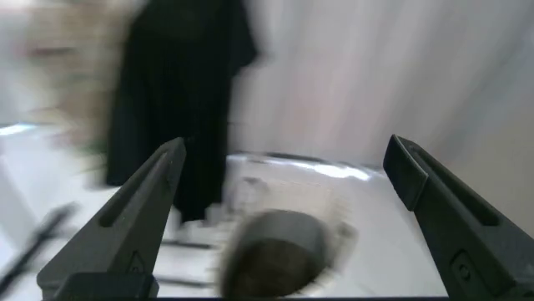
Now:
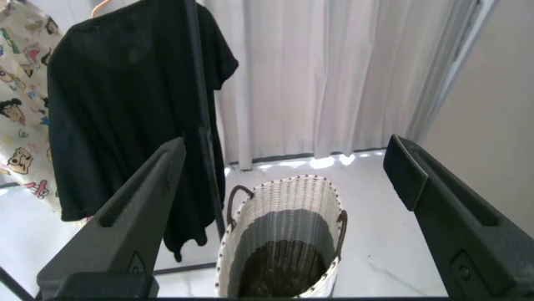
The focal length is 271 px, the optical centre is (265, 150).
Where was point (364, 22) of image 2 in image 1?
[412, 44]
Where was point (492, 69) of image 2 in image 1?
out of view
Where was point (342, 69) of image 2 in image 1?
[378, 86]
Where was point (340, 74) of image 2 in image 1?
[375, 90]
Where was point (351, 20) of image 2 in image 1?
[400, 39]
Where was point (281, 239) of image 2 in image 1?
[277, 238]
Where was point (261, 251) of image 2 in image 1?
[258, 245]
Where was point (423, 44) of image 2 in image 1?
[467, 79]
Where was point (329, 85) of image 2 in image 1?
[362, 99]
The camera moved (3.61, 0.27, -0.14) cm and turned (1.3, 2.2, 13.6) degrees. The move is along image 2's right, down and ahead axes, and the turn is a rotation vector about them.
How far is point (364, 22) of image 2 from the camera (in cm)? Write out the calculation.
Match in image 1: (412, 44)
Lens distortion: small
Without the rotation = (412, 44) rotated by (-1.3, -2.2, -13.6) degrees = (370, 23)
Shift in x = 370 - 364 = 6 px, too small to triangulate
Depth by eye ≈ 135.2 cm
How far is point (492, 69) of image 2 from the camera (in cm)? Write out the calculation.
Match in image 1: out of view, so can't triangulate
Depth by eye ≈ 104.9 cm
